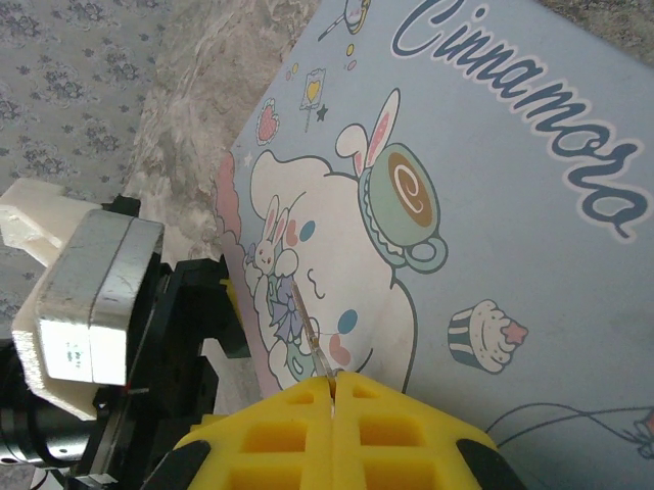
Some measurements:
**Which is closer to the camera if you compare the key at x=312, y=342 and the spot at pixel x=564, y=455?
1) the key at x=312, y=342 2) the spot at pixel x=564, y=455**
2) the spot at pixel x=564, y=455

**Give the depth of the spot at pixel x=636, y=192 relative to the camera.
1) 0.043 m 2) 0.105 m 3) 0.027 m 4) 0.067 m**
4) 0.067 m

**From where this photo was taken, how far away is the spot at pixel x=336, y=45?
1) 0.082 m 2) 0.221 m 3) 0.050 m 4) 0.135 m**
4) 0.135 m

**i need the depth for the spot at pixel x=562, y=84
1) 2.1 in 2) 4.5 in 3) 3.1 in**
3) 3.1 in

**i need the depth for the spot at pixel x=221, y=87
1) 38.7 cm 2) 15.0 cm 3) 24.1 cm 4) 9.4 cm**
1) 38.7 cm

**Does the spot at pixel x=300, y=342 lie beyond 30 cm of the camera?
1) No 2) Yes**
1) No

